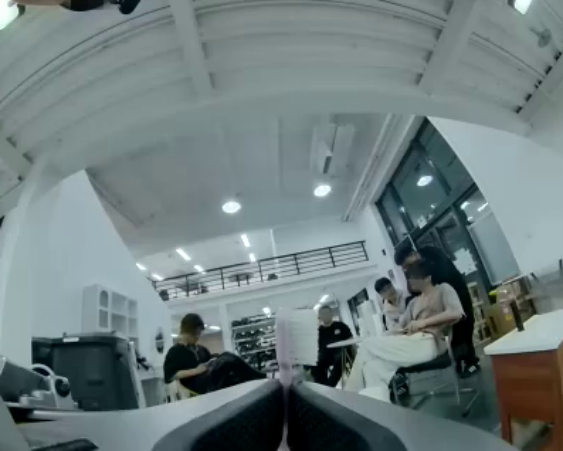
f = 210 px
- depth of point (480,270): 310.0 centimeters
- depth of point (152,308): 366.2 centimeters
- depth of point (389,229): 623.9 centimeters
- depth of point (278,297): 637.3 centimeters
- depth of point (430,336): 107.7 centimeters
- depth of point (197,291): 651.7 centimeters
